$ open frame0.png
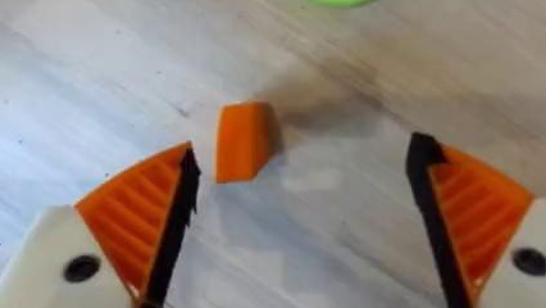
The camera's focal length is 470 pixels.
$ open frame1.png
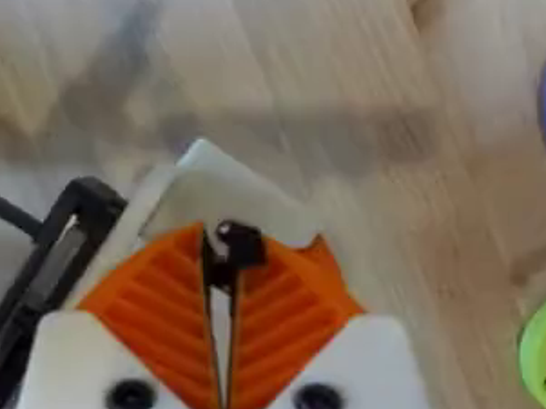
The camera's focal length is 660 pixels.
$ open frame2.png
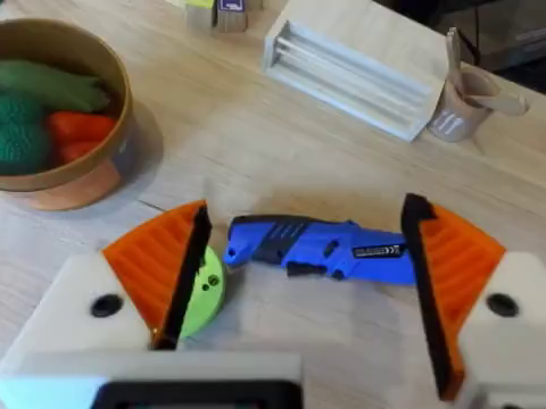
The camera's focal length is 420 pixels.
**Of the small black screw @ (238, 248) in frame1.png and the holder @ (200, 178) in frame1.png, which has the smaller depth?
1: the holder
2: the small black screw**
2

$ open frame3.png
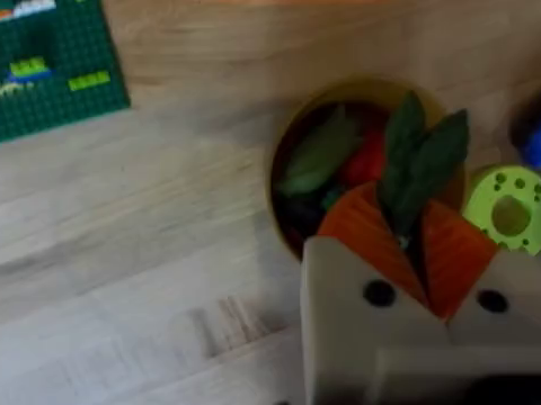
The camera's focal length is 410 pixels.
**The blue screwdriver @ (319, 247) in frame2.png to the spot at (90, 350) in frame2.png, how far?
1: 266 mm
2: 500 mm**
1

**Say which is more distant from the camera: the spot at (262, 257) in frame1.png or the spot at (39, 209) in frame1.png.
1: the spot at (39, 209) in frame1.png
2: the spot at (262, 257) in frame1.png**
1

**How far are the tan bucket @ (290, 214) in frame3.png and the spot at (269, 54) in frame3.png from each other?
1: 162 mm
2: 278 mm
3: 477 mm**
1

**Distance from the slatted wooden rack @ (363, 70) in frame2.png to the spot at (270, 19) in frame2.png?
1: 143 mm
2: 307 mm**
1

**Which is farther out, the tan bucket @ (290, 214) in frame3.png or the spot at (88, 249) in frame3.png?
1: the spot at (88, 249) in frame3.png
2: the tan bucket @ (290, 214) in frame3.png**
1

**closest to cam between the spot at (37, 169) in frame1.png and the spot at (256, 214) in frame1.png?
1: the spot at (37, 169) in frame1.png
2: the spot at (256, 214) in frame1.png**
2

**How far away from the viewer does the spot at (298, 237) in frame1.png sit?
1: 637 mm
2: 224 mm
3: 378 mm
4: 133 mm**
2

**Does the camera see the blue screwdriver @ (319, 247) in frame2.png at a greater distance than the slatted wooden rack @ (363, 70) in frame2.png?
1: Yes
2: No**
2

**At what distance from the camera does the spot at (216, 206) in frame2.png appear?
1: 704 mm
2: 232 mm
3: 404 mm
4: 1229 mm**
3

